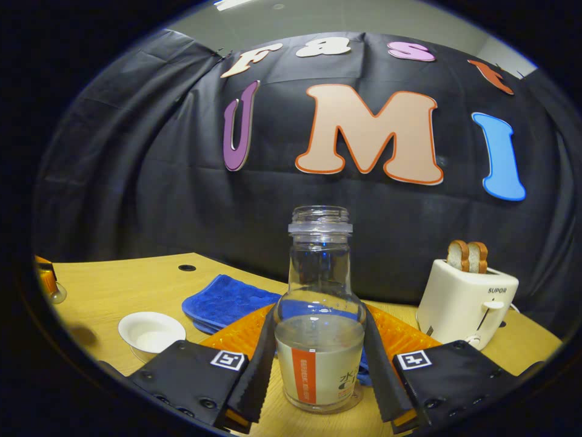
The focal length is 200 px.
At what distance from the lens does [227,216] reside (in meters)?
0.608

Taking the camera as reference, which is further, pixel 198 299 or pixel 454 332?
pixel 198 299

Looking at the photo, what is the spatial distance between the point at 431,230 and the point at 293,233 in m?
0.393

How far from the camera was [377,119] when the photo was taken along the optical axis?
1.258 ft

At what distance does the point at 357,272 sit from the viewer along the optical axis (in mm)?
435

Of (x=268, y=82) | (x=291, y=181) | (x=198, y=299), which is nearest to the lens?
(x=198, y=299)

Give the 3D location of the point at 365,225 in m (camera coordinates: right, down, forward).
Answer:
(0.171, 0.018, 0.416)

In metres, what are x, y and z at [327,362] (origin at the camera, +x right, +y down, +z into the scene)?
(0.016, 0.091, 0.079)

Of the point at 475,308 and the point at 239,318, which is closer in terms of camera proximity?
the point at 475,308

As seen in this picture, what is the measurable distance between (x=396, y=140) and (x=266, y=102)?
441 mm

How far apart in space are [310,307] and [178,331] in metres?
0.183

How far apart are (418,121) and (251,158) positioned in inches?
18.83

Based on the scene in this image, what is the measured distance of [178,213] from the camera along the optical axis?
2.252ft

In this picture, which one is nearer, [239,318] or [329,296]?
[329,296]

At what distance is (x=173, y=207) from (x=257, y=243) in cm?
42.4

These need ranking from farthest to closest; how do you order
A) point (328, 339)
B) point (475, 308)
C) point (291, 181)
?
point (291, 181) → point (475, 308) → point (328, 339)

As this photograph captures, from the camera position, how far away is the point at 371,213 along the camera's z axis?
0.408 meters

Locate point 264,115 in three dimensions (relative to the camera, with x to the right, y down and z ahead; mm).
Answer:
(-98, -373, 535)

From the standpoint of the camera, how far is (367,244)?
41.7cm

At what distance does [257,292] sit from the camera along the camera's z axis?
1.249ft

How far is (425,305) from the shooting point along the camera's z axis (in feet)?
0.924

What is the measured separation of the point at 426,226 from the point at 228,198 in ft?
1.861

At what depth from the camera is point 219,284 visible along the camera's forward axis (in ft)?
1.230
